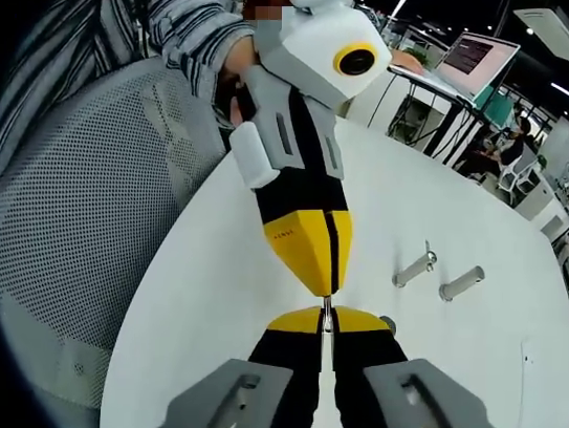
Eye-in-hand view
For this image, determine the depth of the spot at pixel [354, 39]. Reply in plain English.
Seen from the camera, the spot at pixel [354, 39] lies at a depth of 8.9 cm.

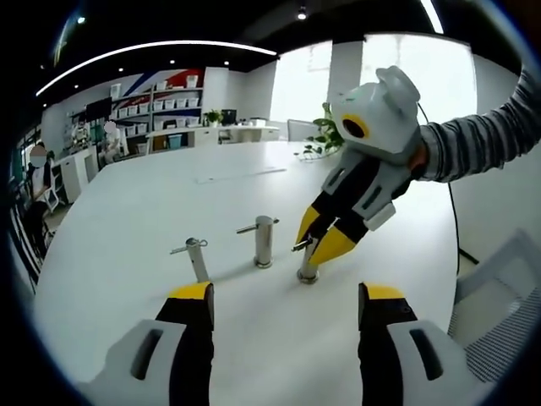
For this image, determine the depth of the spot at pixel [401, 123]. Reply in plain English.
Seen from the camera, the spot at pixel [401, 123] lies at a depth of 10.5 cm.

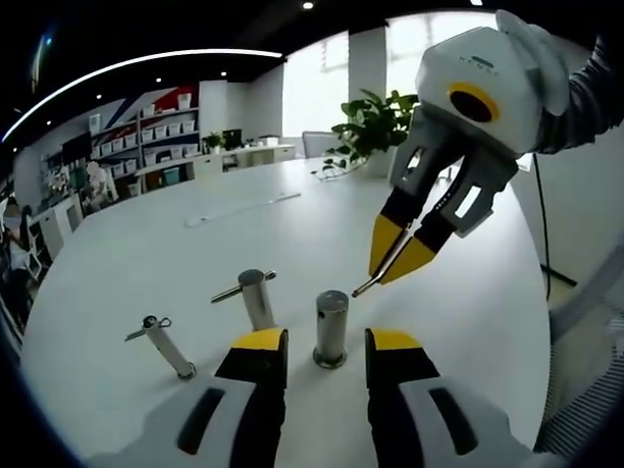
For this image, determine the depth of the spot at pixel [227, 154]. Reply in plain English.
Seen from the camera, the spot at pixel [227, 154] lies at a depth of 288.9 cm.

